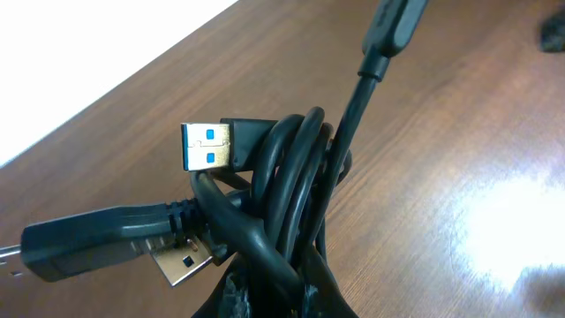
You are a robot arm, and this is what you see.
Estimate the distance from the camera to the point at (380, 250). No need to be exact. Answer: roughly 14 inches
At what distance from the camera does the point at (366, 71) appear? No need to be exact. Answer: roughly 4 inches
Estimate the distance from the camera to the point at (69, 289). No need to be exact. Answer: roughly 14 inches
